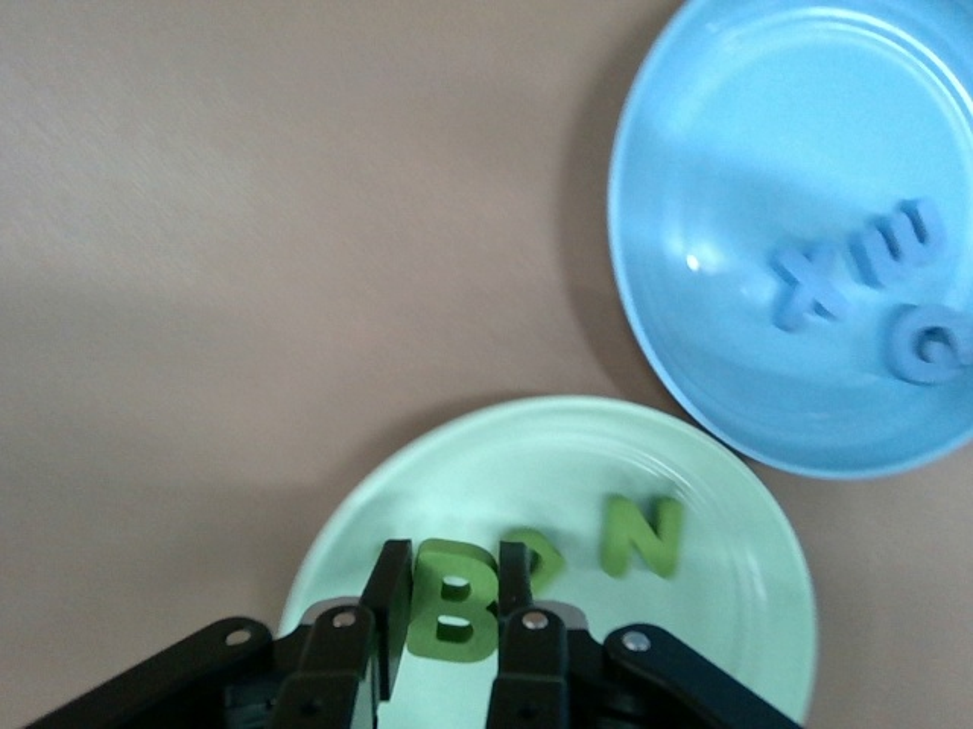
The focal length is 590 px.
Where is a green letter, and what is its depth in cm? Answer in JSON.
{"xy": [630, 532], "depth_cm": 22.3}
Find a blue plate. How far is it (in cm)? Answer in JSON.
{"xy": [785, 122], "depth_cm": 22.5}
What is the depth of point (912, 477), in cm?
25.4
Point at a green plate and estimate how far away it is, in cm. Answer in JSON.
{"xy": [538, 462], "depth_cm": 21.8}
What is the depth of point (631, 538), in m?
0.22
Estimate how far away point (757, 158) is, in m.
0.23
